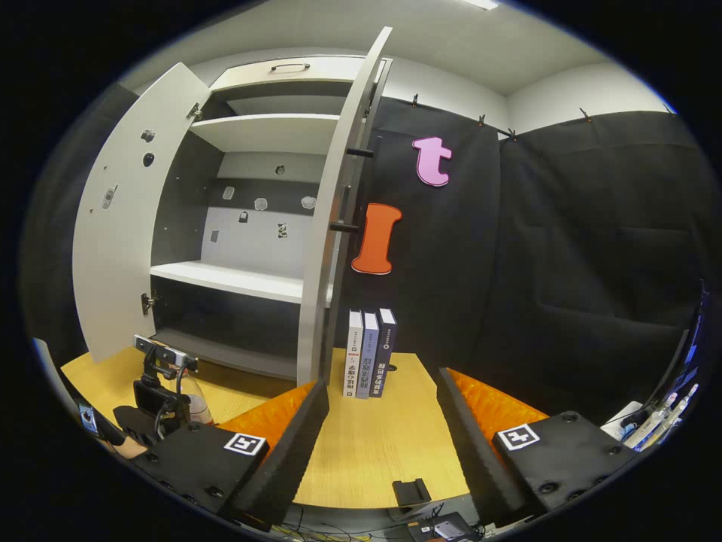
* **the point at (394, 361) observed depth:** 92 cm
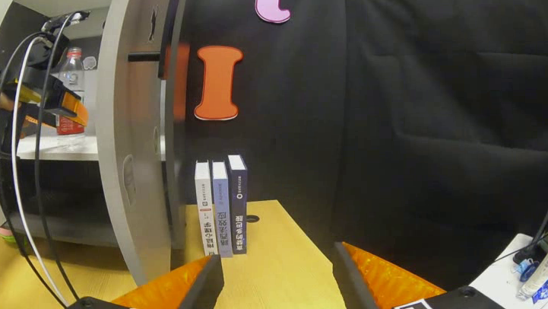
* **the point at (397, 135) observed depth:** 91 cm
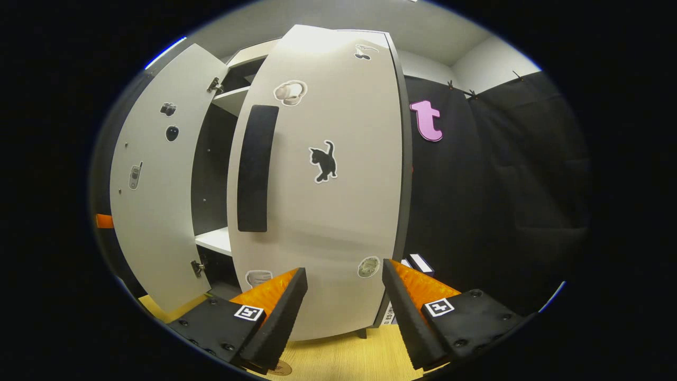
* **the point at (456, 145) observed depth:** 75 cm
